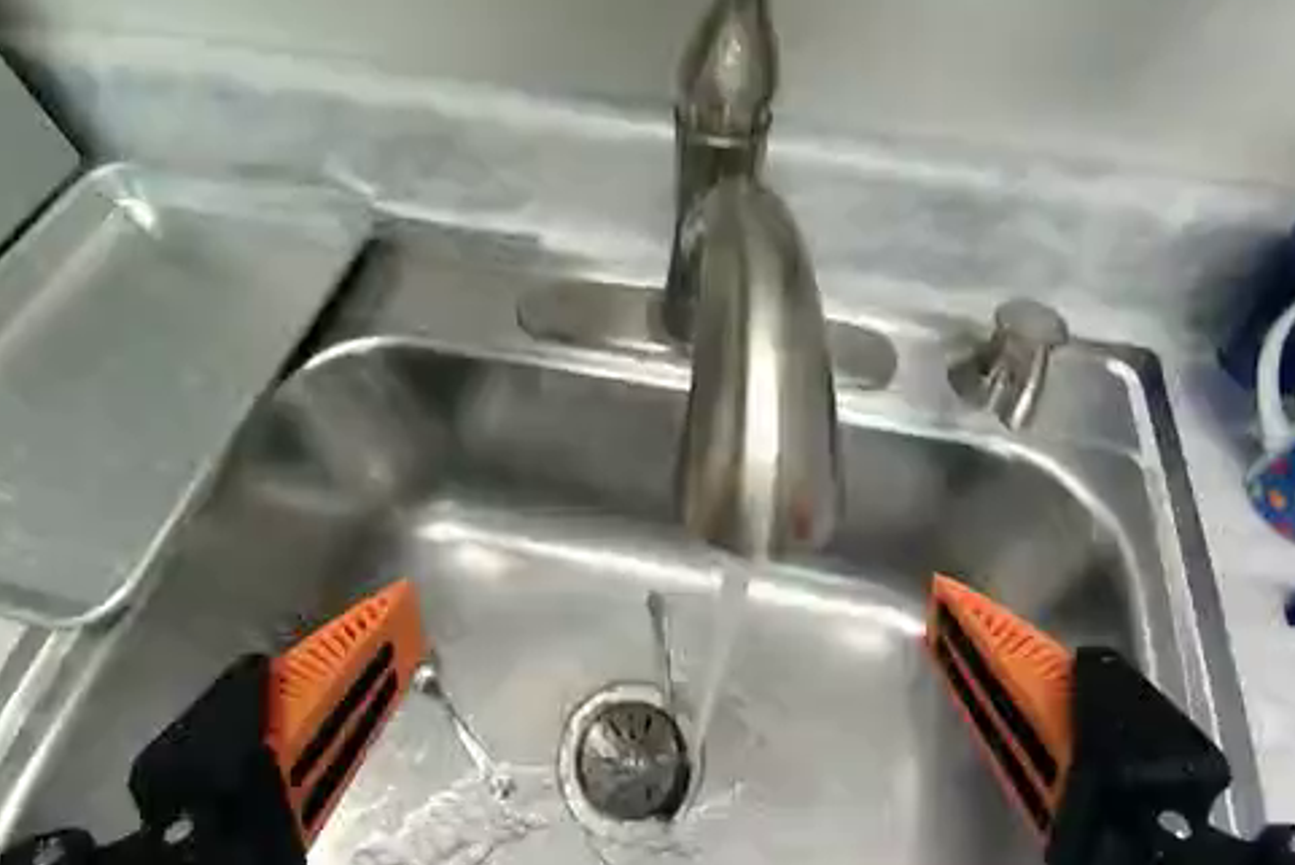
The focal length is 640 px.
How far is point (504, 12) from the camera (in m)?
0.394
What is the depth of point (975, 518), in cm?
44.7
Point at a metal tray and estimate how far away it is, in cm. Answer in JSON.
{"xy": [14, 475], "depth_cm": 37.7}
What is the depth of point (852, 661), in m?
0.534
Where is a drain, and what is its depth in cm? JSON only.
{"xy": [625, 769], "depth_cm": 50.8}
